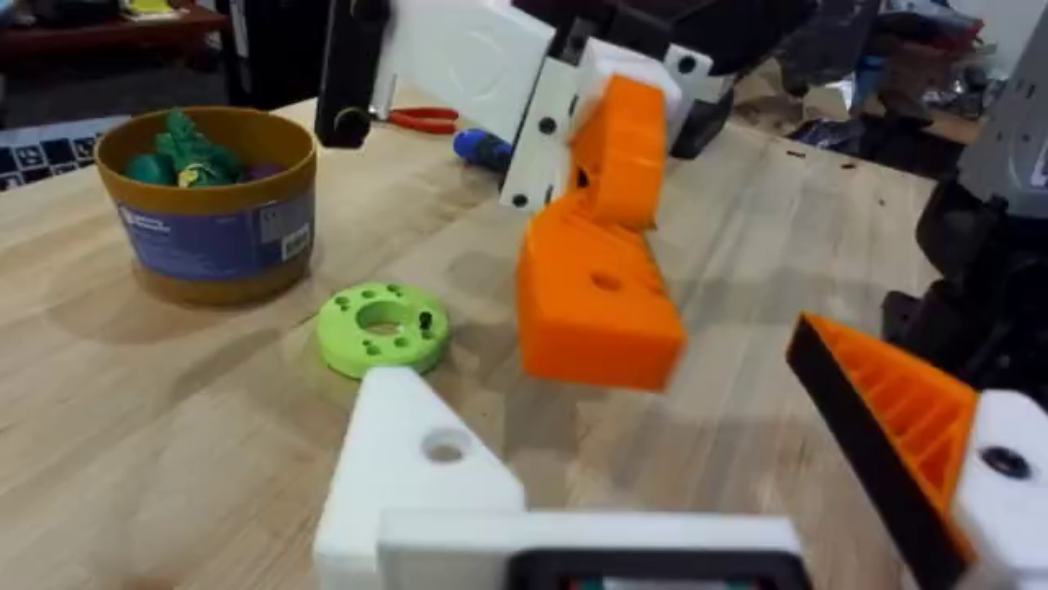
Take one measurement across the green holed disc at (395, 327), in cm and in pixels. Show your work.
True size ≈ 8.5 cm
Edges: (318, 334), (449, 323)
Size in pixels = √((449 - 318)² + (334 - 323)²) = 131 px
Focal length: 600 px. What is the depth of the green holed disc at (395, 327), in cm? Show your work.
Depth = focal length · true size / size in pixels = 600 · 8.5 / 131 = 38.9 cm
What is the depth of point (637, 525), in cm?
10.5
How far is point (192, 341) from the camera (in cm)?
39.4
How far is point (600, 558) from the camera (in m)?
0.096
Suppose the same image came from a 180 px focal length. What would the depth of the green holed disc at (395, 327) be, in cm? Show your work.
Depth = focal length · true size / size in pixels = 180 · 8.5 / 131 = 11.7 cm
